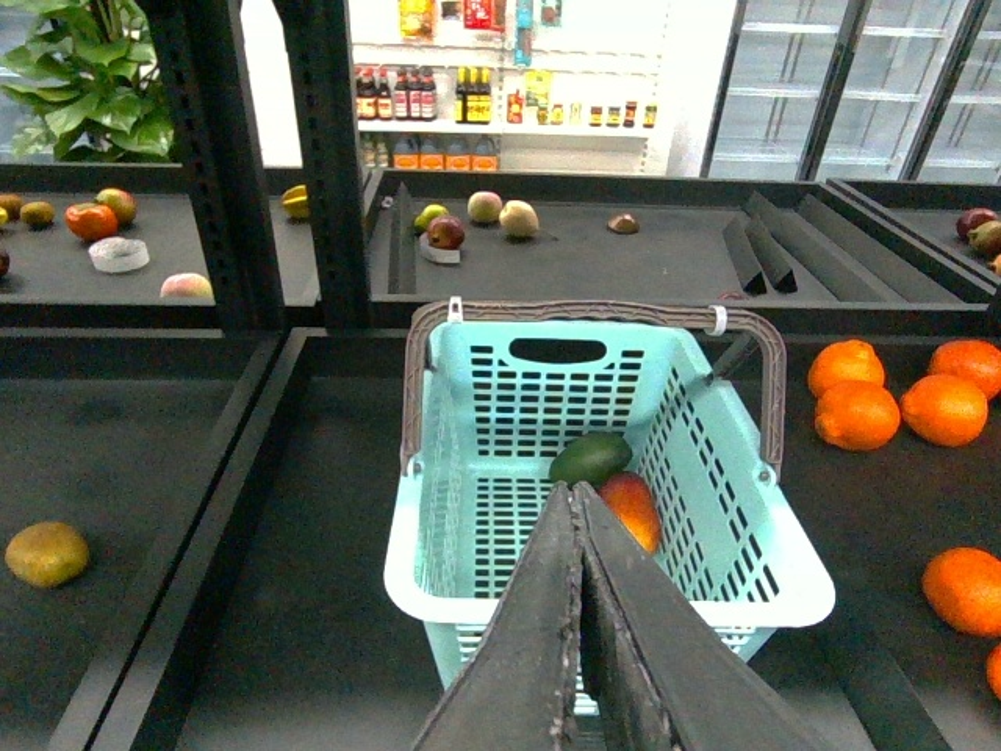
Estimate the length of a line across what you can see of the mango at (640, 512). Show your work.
Real size: about 7.8 cm
Edges: (612, 478), (660, 536)
Size in pixels = sqrt((660 - 612)^2 + (536 - 478)^2) = 75 px
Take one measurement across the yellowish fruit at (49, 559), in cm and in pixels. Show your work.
Real size: about 6.5 cm
Edges: (33, 525), (62, 584)
Size in pixels = sqrt((62 - 33)^2 + (584 - 525)^2) = 66 px
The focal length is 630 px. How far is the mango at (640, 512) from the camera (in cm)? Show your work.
Distance = focal length * real size / size in pixels = 630 * 7.8 / 75 = 65.5 cm
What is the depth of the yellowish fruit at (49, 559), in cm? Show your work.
Distance = focal length * real size / size in pixels = 630 * 6.5 / 66 = 62.0 cm
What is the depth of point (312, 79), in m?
0.739
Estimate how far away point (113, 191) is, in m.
1.413
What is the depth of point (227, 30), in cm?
71.4
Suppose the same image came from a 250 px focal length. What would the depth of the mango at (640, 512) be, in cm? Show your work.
Distance = focal length * real size / size in pixels = 250 * 7.8 / 75 = 26.0 cm
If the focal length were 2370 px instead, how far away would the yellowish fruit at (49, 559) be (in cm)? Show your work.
Distance = focal length * real size / size in pixels = 2370 * 6.5 / 66 = 233.4 cm
